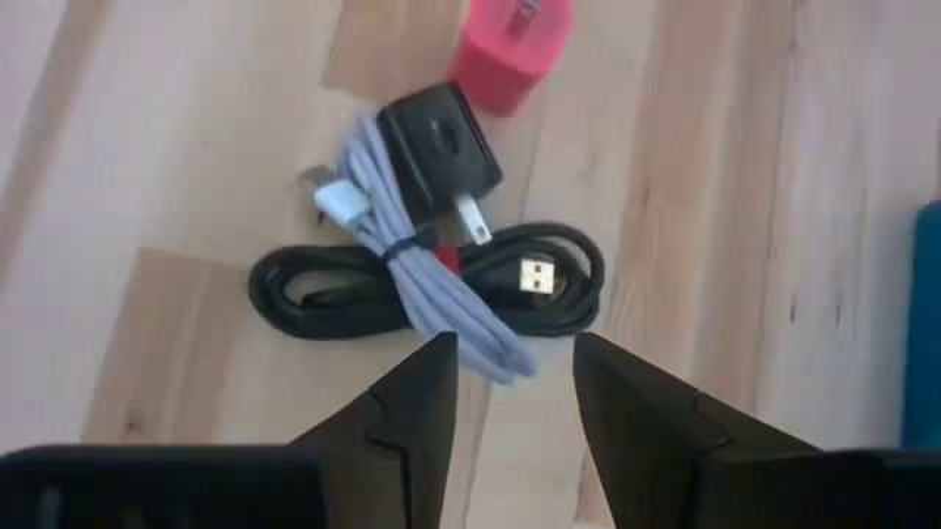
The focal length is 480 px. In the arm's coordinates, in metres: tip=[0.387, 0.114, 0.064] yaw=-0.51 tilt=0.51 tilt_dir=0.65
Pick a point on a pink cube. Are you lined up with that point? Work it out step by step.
Pink cube: at (510, 34)
Spot straight below the gripper: (481, 342)
Offset right in the picture ≈ 0.010 m
Offset up in the picture ≈ 0.102 m
Picture right, in the arm's axes = (cos(yaw), sin(yaw)) = (cos(-0.51), sin(-0.51)) = (0.873, -0.488)
Picture up, in the arm's axes = (-sin(yaw), cos(yaw)) = (0.488, 0.873)
Move = offset right * picture right + offset up * picture up = 0.010 * (0.873, -0.488) + 0.102 * (0.488, 0.873) = (0.059, 0.084) m
Target = tip + move = (0.387, 0.114) + (0.059, 0.084) = (0.446, 0.198) m
Distance to move = sqrt(0.059^2 + 0.084^2) = 0.103 m
Lined up (within 0.02 m)? 0.103 >= 0.02, so no
